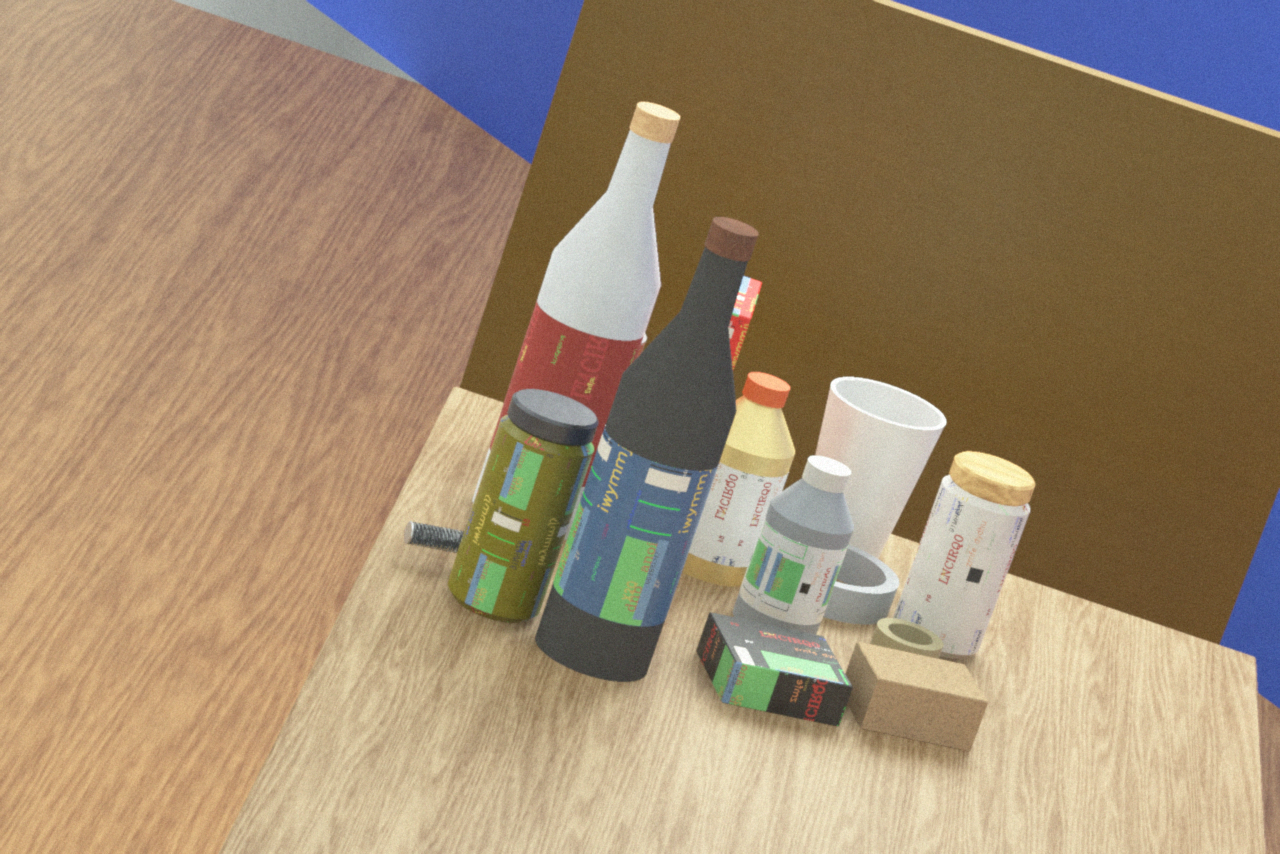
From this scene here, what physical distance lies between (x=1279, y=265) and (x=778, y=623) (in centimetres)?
69.0

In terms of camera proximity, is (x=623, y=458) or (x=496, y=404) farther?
(x=496, y=404)

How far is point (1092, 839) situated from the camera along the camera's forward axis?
118.09 inches

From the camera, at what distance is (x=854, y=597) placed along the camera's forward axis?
3.22m

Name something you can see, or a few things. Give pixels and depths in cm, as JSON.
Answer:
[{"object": "jar", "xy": [966, 551], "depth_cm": 319.4}, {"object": "box", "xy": [773, 669], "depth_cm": 301.7}]

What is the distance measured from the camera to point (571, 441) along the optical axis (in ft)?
9.80

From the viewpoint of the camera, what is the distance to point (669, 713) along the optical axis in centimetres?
297.4

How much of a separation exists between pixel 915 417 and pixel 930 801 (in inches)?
18.29

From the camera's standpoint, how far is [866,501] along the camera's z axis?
10.899 ft

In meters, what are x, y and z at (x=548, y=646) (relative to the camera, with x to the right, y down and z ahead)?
(-0.058, 0.140, 3.000)

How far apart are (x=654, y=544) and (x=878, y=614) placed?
32.5 centimetres

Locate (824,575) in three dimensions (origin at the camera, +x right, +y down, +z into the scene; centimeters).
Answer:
(12.3, 9.9, 314.5)

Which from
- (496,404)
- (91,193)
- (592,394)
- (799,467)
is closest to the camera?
(592,394)

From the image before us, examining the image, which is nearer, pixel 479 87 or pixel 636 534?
pixel 636 534

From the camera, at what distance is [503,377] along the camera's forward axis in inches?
147.31

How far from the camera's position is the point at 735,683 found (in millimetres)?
3015

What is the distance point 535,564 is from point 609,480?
9.1 centimetres

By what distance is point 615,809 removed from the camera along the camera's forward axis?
280.6 centimetres
